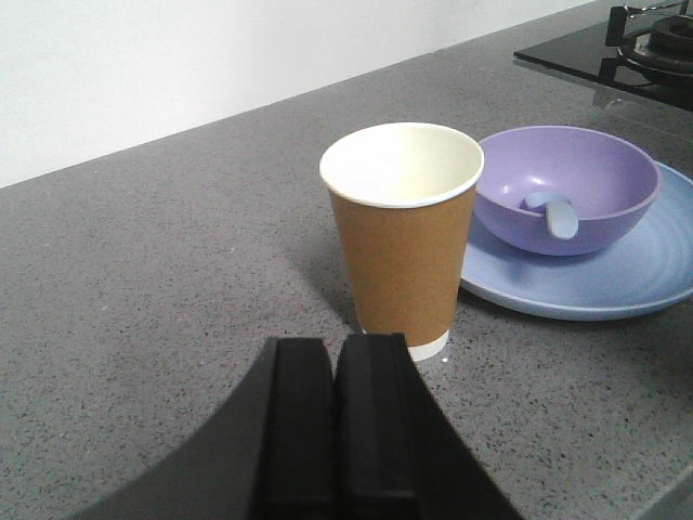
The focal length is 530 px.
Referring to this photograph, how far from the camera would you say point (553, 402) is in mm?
307

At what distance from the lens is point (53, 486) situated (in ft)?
0.97

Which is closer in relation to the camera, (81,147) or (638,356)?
(638,356)

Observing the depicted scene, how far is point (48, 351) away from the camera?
385 mm

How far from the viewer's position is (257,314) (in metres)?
0.39

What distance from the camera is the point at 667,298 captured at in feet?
1.04

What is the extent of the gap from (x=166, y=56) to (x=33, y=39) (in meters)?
0.14

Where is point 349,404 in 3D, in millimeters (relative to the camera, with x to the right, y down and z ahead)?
(2, 26, 85)

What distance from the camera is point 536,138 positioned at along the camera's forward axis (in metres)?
0.45

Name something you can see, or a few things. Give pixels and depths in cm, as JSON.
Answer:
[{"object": "cup", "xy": [404, 238], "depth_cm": 27.4}, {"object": "bowl", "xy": [565, 186], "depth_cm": 45.1}, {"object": "spoon", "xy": [554, 211], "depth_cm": 35.6}, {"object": "plate", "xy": [607, 285], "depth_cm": 36.9}]

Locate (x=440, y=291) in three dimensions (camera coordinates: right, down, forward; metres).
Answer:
(0.060, 0.031, 0.305)

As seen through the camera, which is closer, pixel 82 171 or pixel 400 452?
pixel 400 452

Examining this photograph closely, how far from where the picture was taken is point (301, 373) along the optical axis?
0.316 feet

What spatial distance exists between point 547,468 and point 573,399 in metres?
0.05

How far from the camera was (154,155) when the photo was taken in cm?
62.5

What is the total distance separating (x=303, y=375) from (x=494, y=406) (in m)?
0.24

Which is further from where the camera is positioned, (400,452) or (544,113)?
(544,113)
